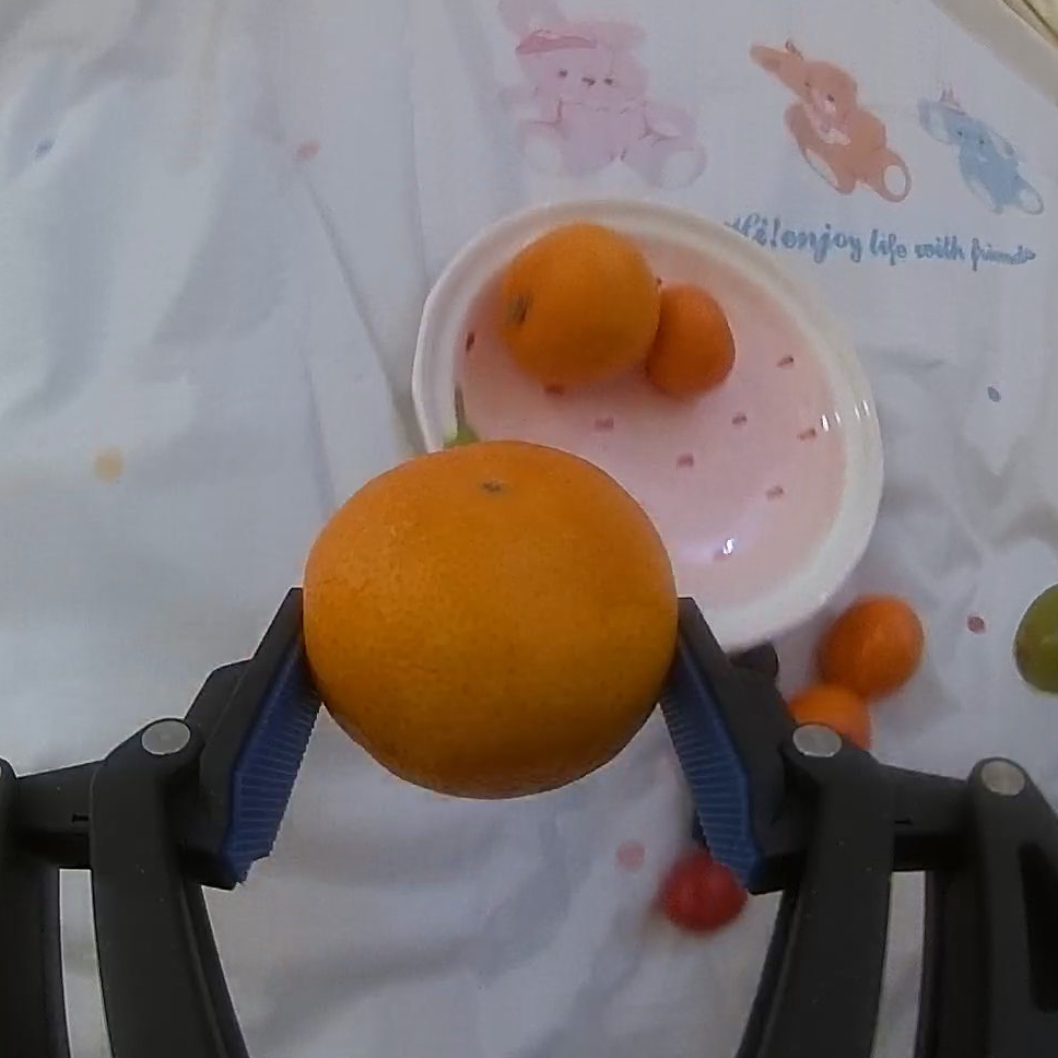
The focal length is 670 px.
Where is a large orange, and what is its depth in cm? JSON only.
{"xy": [488, 596], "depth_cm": 8.6}
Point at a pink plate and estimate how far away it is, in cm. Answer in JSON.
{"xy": [755, 478], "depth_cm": 26.9}
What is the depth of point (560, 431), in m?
0.262
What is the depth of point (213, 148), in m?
0.262
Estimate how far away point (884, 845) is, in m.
0.052
